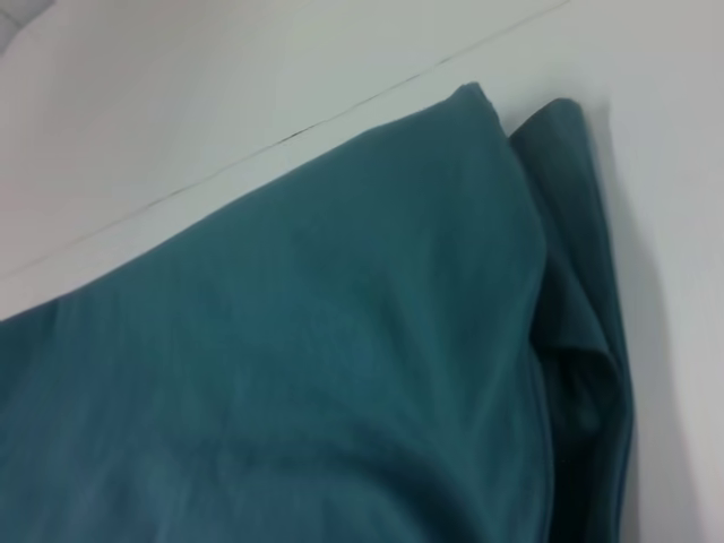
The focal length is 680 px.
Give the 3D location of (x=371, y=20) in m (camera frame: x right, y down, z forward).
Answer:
(0.002, -0.171, 0.464)

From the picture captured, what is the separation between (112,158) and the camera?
1.988 ft

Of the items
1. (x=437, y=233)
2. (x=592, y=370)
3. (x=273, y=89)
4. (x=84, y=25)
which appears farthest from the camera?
(x=84, y=25)

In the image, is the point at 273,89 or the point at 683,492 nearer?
the point at 683,492

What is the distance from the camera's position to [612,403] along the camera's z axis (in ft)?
0.746

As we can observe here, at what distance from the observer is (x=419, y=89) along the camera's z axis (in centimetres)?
38.9

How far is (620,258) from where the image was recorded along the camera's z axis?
0.255 meters

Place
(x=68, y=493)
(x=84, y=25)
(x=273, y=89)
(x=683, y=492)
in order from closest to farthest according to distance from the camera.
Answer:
(x=683, y=492), (x=68, y=493), (x=273, y=89), (x=84, y=25)

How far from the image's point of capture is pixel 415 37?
42.0 centimetres

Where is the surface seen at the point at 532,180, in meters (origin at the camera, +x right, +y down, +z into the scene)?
(0.071, -0.041, 0.297)

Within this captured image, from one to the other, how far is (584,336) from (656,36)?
0.492 feet

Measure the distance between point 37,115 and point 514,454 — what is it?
2.522 ft

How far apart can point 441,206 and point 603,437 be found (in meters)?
0.117

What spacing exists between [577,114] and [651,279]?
0.094m

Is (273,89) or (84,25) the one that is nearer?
(273,89)

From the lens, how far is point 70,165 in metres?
0.657

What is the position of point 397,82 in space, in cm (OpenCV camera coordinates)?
(1.7, -11.4, 40.7)

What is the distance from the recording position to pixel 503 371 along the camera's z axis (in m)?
0.245

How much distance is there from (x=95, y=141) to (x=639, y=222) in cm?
54.2

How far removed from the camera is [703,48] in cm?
28.5

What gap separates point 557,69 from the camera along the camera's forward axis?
330 millimetres

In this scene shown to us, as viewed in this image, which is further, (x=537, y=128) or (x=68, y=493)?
(x=68, y=493)
